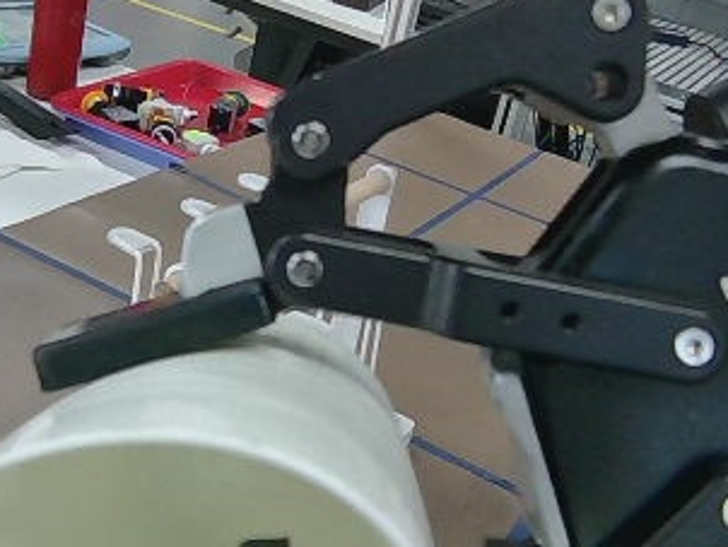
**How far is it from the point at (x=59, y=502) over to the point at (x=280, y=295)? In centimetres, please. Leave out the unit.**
7.1

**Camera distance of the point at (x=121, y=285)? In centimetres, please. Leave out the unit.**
86.2

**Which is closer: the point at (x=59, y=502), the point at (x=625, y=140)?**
point at (x=625, y=140)

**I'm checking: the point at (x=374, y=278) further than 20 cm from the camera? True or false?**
False

